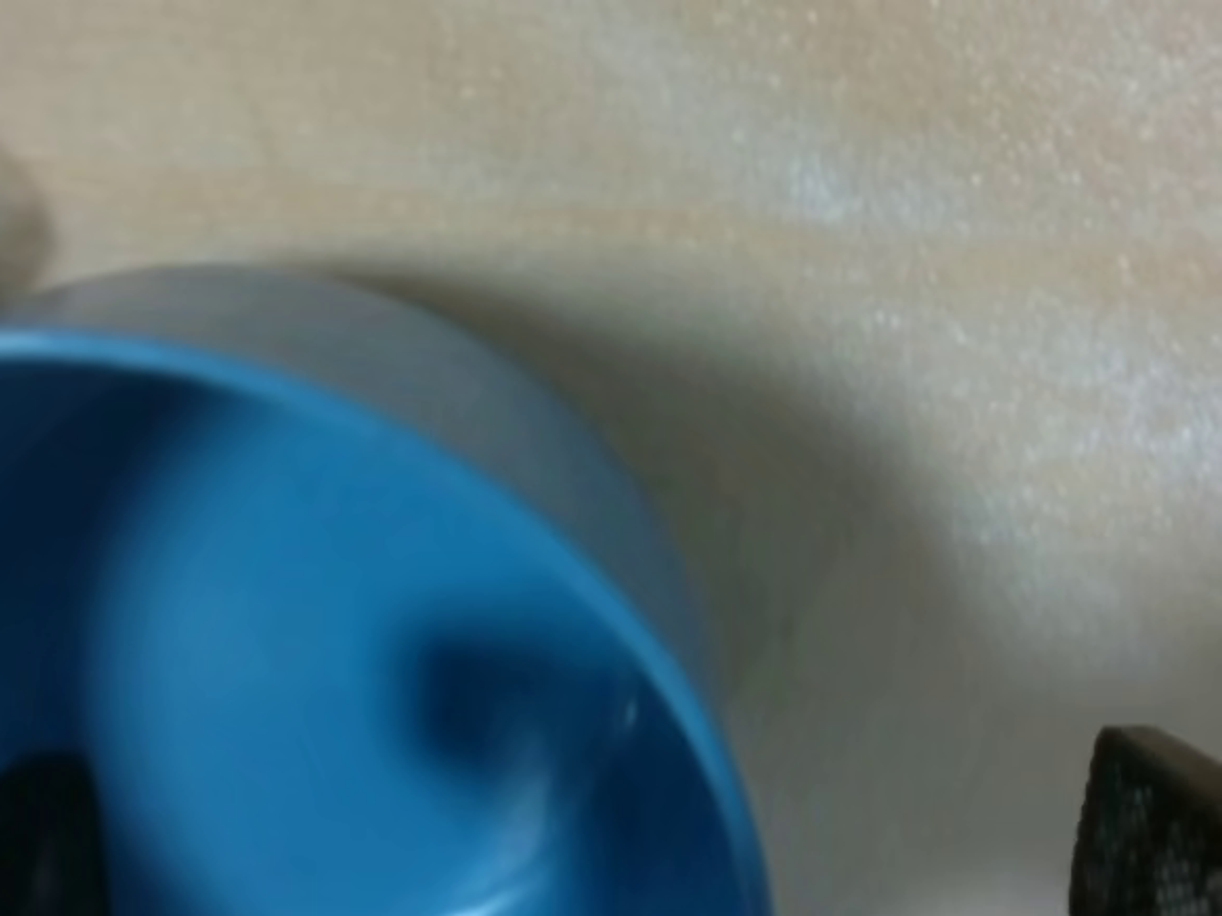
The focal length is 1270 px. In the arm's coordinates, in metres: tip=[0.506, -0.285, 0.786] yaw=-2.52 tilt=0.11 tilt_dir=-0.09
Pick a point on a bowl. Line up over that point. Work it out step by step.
Bowl: at (298, 692)
Spot straight below the gripper: (593, 624)
Gap right in the image ~ -0.039 m
Gap up in the image ~ -0.011 m
Image right, in the arm's axes = (cos(yaw), sin(yaw)) = (cos(-2.52), sin(-2.52)) = (-0.813, -0.582)
Image up, in the arm's axes = (-sin(yaw), cos(yaw)) = (0.582, -0.813)
Move = gap right * image right + gap up * image up = -0.039 * (-0.813, -0.582) + (-0.011) * (0.582, -0.813) = (0.025, 0.032) m
Goal = tip + move = (0.506, -0.285) + (0.025, 0.032) = (0.531, -0.253) m
Distance to move = sqrt(0.025**2 + 0.032**2) = 0.041 m
Already lined up (within 0.02 m)? 0.041 >= 0.02, so no
